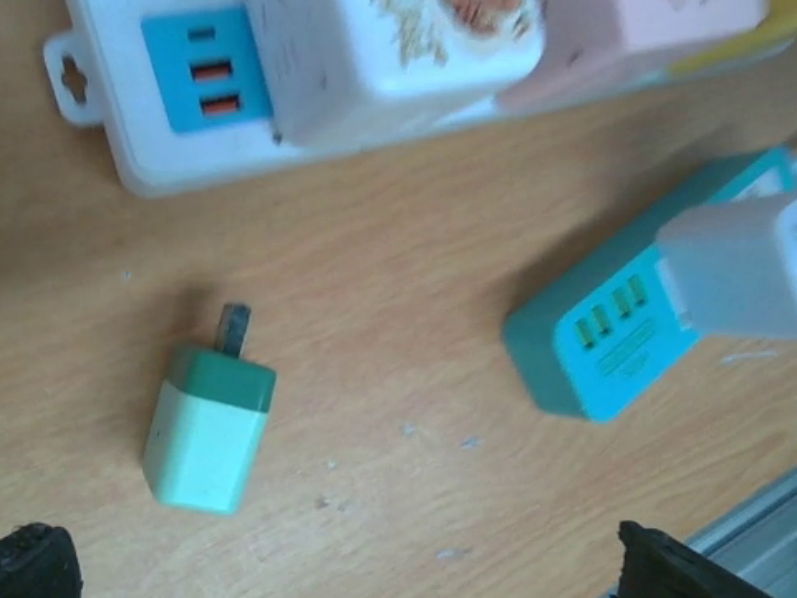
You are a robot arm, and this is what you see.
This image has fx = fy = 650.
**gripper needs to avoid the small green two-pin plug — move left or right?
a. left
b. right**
b

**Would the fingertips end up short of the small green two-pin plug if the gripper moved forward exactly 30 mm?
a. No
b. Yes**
b

